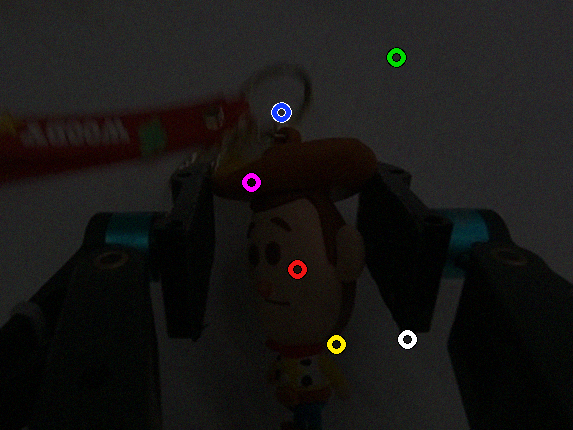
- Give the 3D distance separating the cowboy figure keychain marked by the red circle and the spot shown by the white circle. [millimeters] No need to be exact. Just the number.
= 42
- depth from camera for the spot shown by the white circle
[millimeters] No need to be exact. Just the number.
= 107
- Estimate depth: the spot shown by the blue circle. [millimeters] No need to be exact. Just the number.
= 141
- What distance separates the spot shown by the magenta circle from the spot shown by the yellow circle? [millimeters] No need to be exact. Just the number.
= 49
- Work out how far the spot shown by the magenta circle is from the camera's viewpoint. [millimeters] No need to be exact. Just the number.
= 96
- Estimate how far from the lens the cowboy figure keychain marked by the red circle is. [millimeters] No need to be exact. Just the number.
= 86
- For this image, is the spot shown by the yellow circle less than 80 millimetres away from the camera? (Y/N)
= N
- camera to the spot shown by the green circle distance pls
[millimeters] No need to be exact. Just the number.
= 158
